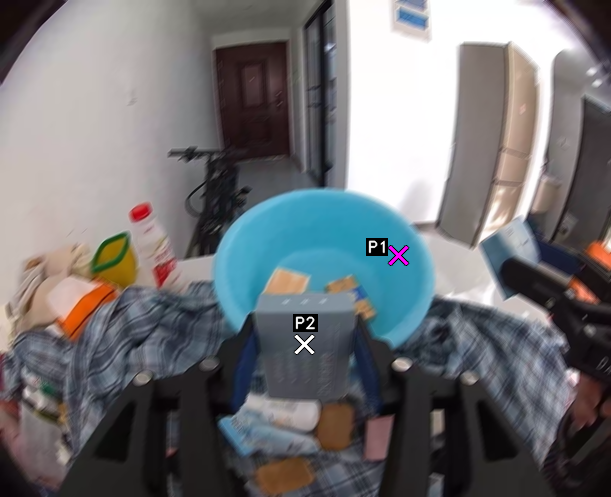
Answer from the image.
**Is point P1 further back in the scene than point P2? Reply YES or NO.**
YES.

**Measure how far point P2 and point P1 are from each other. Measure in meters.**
About 0.300m.

